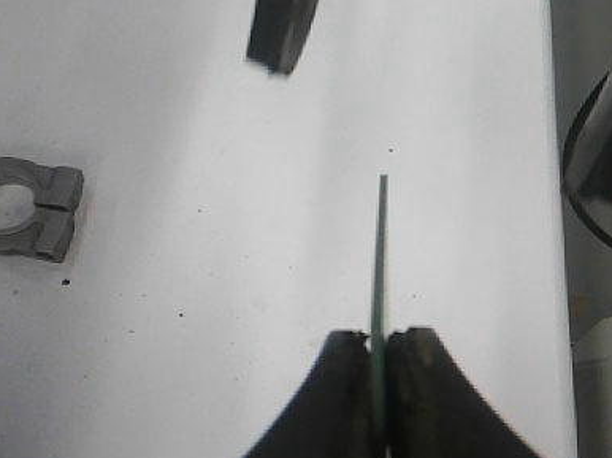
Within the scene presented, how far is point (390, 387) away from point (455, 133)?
0.913 ft

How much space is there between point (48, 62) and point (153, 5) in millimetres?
58

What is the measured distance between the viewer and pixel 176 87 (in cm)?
37.4

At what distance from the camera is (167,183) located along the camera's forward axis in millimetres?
352

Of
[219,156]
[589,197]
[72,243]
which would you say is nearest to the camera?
[589,197]

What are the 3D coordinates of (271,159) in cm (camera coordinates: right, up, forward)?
(-1.6, 3.2, 36.1)

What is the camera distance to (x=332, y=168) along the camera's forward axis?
1.183 ft

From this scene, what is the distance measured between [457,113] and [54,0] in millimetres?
203

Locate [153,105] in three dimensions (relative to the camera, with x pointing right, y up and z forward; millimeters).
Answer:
(-71, 58, 369)

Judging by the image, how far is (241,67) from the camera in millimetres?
381

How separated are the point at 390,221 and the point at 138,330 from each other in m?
0.118

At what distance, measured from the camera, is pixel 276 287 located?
33.5 cm

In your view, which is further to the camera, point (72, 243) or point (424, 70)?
point (424, 70)

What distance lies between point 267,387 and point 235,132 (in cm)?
12.0

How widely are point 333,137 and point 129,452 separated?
163mm

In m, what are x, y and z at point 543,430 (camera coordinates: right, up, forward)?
(0.097, -0.082, 0.315)

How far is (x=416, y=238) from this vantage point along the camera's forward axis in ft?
1.142

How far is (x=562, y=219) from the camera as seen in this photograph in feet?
1.182

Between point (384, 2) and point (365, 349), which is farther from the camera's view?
point (384, 2)

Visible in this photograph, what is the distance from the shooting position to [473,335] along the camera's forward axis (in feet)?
1.085

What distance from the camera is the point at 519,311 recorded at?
0.336 meters

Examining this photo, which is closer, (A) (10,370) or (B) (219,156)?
(A) (10,370)

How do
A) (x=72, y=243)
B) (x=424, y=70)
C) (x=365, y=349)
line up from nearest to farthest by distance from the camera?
(x=365, y=349) → (x=72, y=243) → (x=424, y=70)
